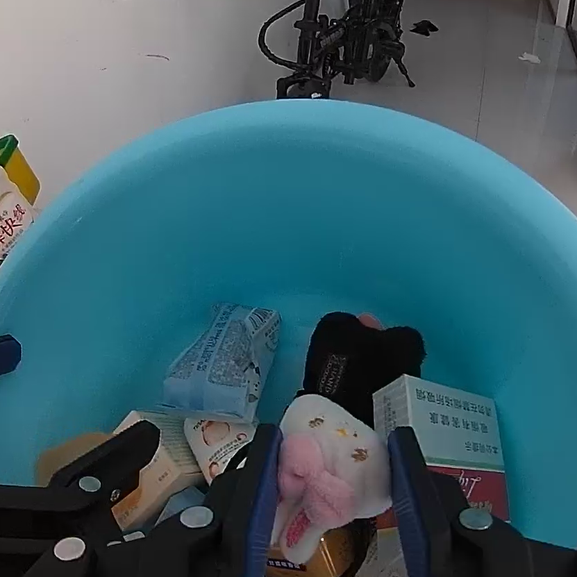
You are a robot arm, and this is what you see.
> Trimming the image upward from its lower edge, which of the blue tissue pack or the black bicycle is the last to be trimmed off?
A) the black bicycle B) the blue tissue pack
A
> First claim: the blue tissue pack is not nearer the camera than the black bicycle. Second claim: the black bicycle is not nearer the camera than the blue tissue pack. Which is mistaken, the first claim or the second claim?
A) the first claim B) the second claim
A
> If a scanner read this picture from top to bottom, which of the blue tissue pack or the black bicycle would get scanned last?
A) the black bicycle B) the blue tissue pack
B
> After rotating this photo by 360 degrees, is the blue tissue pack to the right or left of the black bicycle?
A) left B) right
A
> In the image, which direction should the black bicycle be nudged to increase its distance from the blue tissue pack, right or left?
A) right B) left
A
